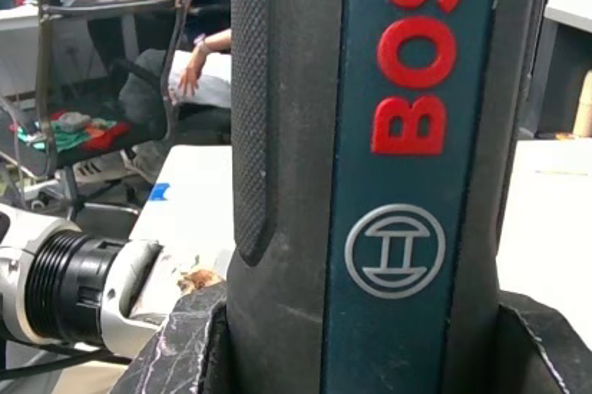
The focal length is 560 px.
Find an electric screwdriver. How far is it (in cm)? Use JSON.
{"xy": [371, 166], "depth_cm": 6.2}
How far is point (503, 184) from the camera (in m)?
0.068
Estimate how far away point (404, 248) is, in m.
0.065
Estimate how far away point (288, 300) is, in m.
0.068
